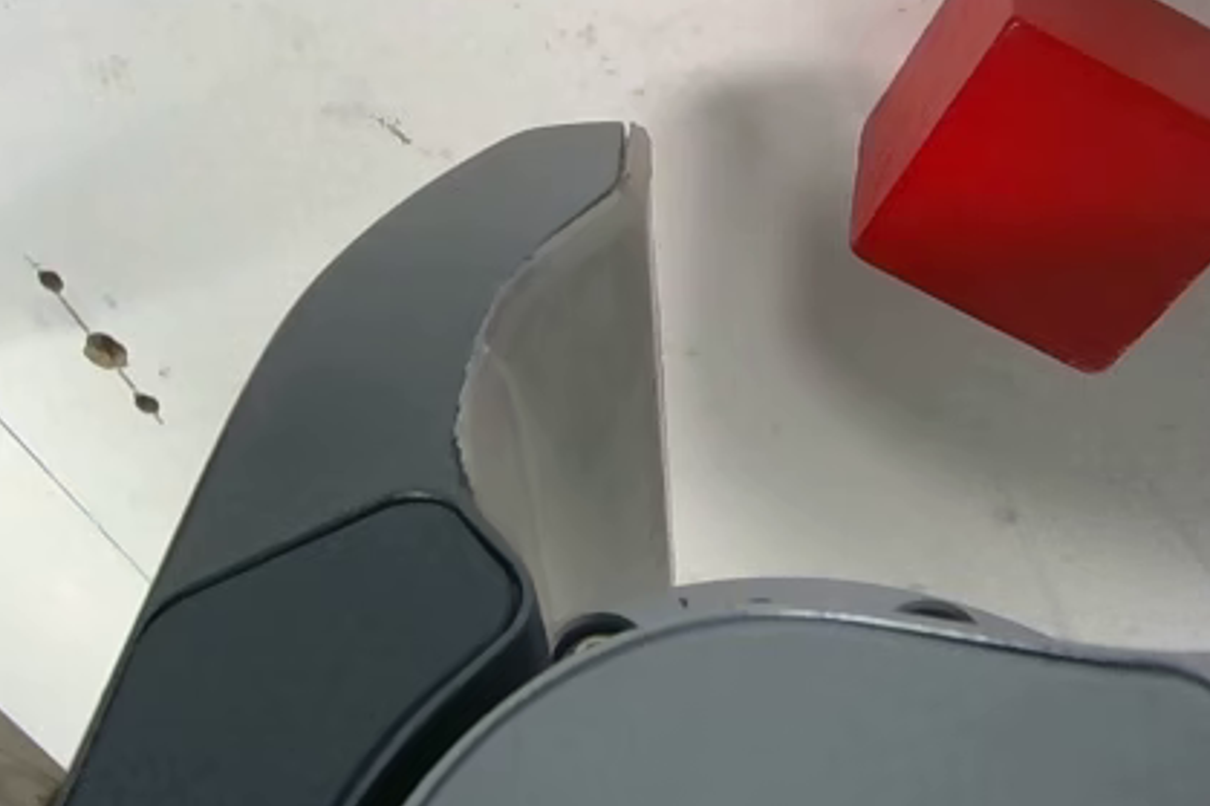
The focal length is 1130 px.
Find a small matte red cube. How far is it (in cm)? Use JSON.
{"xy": [1069, 148], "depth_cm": 14.0}
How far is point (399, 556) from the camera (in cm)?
7.1
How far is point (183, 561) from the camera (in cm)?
7.4
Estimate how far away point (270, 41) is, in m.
0.206
